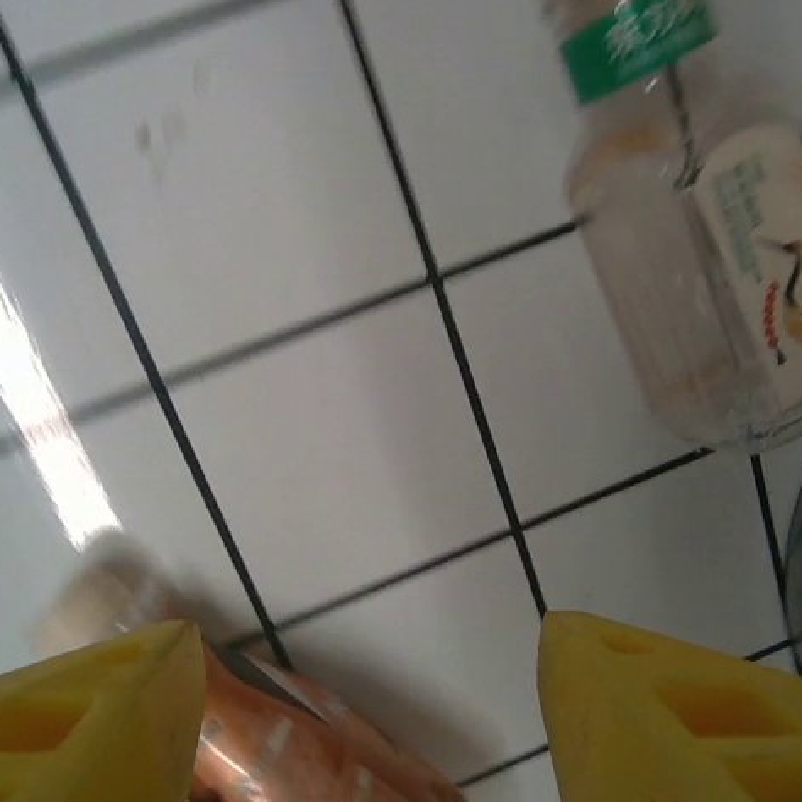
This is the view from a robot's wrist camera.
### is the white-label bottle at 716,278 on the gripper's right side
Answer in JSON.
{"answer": true}

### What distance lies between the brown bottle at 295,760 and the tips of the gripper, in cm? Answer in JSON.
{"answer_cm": 14.0}

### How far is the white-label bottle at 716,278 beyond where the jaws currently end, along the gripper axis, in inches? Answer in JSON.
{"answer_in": 4.4}

